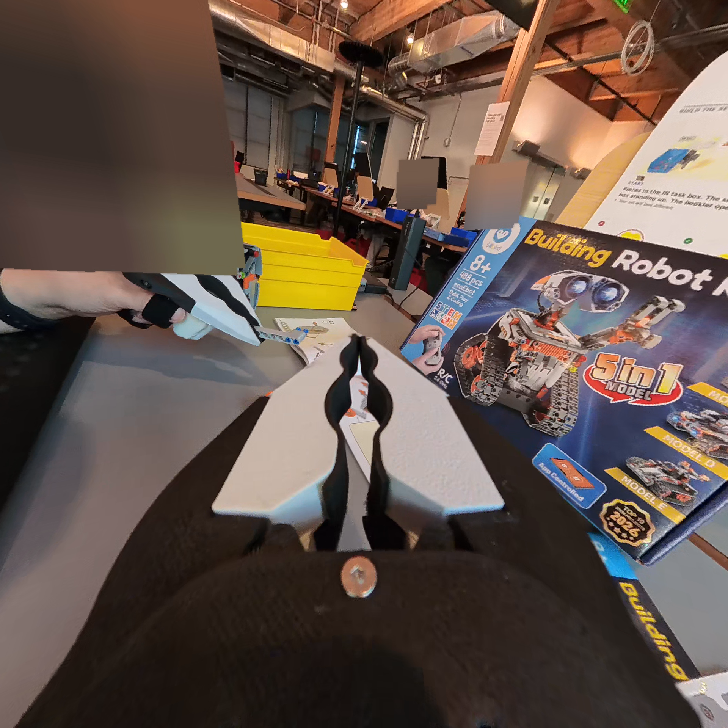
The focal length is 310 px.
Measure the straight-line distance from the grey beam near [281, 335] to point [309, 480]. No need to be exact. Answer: Approximately 9 in.
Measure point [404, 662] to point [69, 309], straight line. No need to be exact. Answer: Approximately 15 in.
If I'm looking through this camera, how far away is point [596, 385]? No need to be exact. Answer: Approximately 11 in.
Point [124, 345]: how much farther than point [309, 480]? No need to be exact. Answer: Approximately 11 in.
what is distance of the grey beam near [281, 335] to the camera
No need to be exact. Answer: Approximately 11 in.
